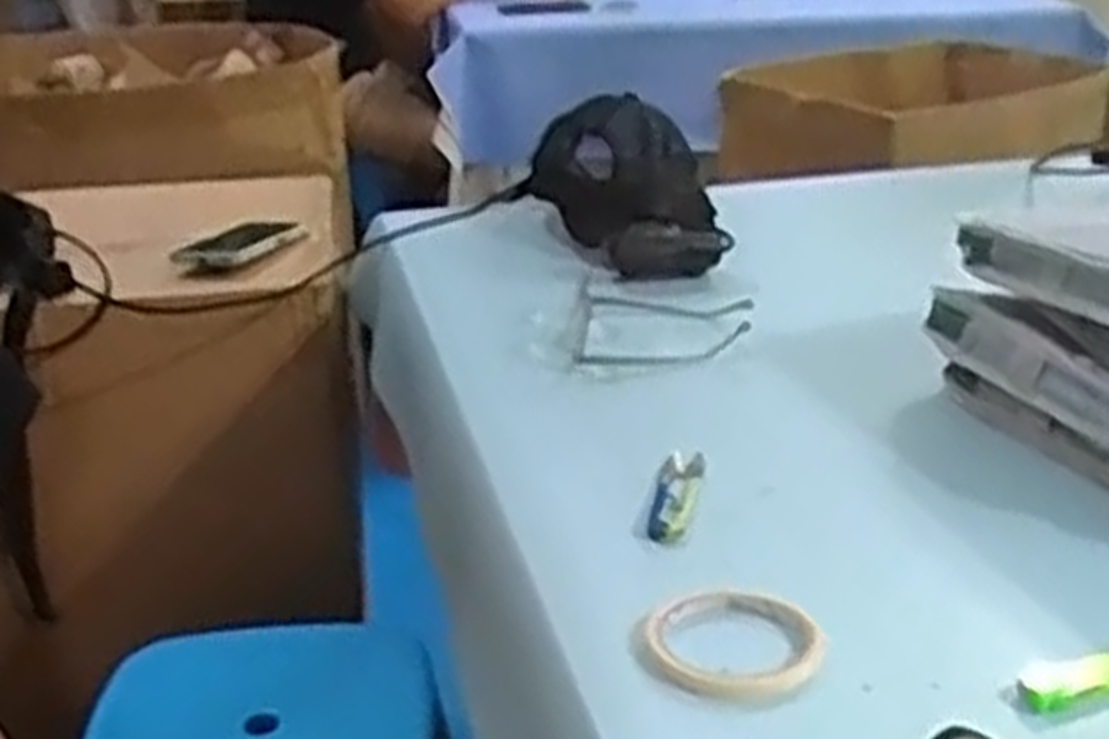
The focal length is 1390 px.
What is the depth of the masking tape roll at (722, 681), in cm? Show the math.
Edge pixels: (640, 644), (826, 644)
Actual size ~ 9.9 cm
Apparent size = 826 - 640 = 186 px
Distance from the camera = focal length * actual size / apparent size = 1390 * 9.9 / 186 = 74.0 cm
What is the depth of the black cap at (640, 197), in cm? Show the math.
Edge pixels: (556, 117), (706, 272)
Actual size ~ 20.6 cm
Apparent size = sqrt((706 - 556)**2 + (272 - 117)**2) = 216 px
Distance from the camera = focal length * actual size / apparent size = 1390 * 20.6 / 216 = 132.6 cm
